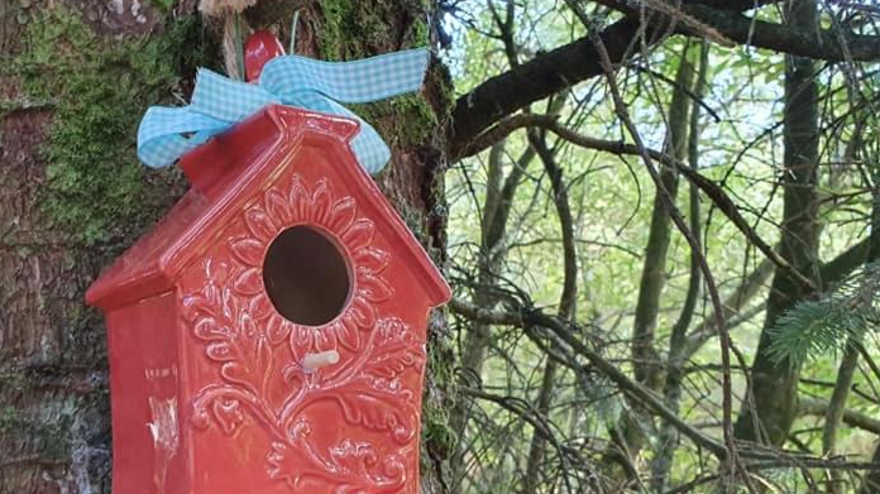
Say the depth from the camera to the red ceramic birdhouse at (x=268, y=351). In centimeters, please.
Approx. 75.5 centimeters

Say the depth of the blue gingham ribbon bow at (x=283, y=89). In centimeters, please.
Approx. 78.5 centimeters

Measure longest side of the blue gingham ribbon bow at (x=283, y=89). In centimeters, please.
Approx. 13.3 centimeters

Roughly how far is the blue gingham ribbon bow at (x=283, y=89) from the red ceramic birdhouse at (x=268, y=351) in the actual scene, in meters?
Approx. 0.122 meters

